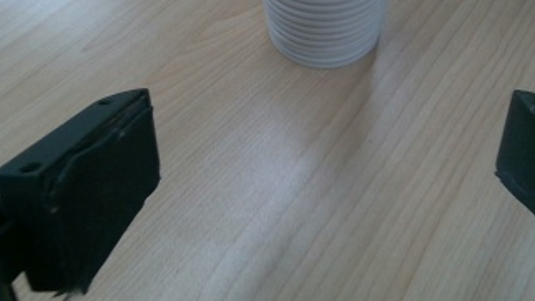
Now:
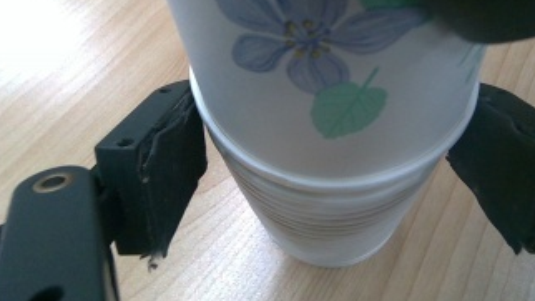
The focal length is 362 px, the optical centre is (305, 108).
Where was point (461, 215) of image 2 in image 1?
[423, 45]
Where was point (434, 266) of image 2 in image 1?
[396, 73]
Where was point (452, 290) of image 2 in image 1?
[408, 88]
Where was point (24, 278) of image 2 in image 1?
out of view
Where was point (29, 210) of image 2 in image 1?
on the gripper
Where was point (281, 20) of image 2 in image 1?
out of view
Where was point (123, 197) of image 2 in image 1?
on the gripper
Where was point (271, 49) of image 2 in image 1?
out of view
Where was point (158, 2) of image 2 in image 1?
out of view
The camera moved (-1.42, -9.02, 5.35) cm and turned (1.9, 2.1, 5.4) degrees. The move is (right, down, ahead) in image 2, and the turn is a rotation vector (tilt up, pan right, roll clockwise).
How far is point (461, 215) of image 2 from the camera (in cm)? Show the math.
Same point in image 1: (423, 45)
Lens distortion: small
Without the rotation = (423, 45) rotated by (-1.9, -2.1, -5.4) degrees = (402, 48)
Shift in y = 48 - 215 = -167 px
Pixels from centre = 48 - 108 = -60 px
Depth = (focal length * move down - pixels from centre * move ahead) / shift = (362 * (-9.02) - (-60) * 5.35) / (-167) = (-3265.24 - (-321)) / (-167) = -2944.24 / (-167) = 17.6 cm
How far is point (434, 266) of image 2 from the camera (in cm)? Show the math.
Same point in image 1: (396, 73)
Lens distortion: small
Without the rotation = (396, 73) rotated by (-1.9, -2.1, -5.4) degrees = (379, 78)
Shift in y = 78 - 266 = -188 px
Pixels from centre = 78 - 108 = -30 px
Depth = (focal length * move down - pixels from centre * move ahead) / shift = (362 * (-9.02) - (-30) * 5.35) / (-188) = (-3265.24 - (-160.5)) / (-188) = -3104.74 / (-188) = 16.5 cm
